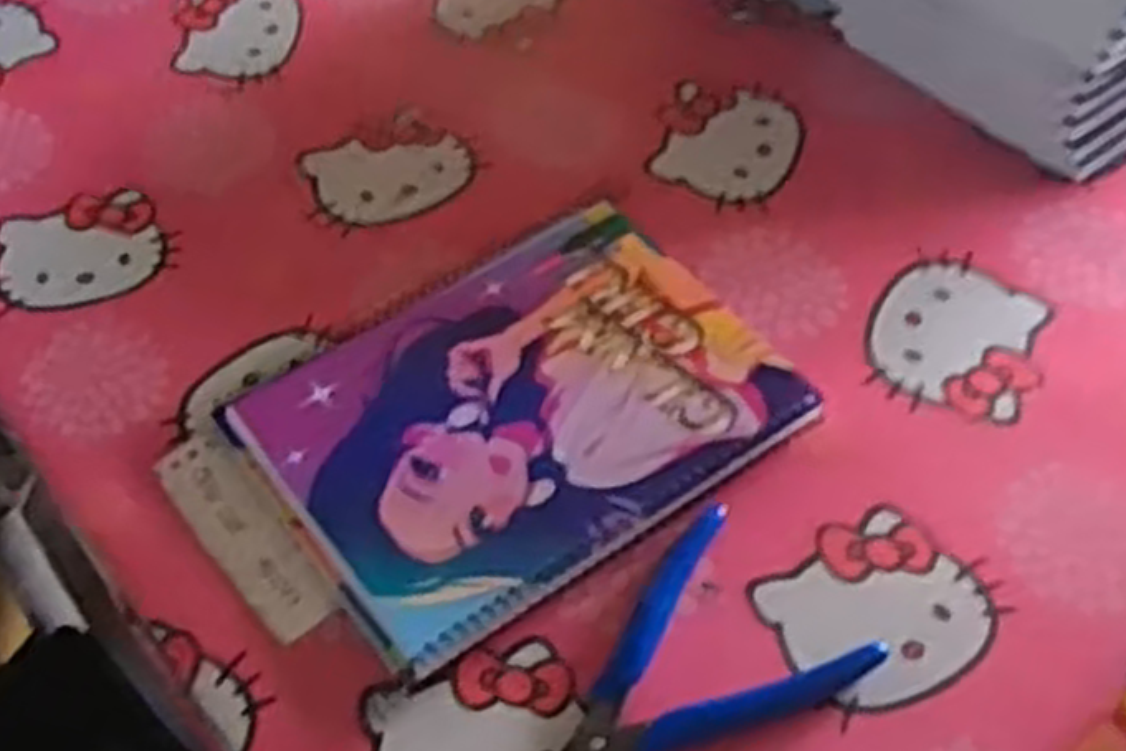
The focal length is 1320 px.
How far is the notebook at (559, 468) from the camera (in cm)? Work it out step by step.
Edge pixels: (317, 550), (709, 288)
Actual size: about 19.5 cm
Apparent size = sqrt((709 - 317)^2 + (550 - 288)^2) = 471 px
Distance from the camera = focal length * actual size / apparent size = 1320 * 19.5 / 471 = 54.6 cm
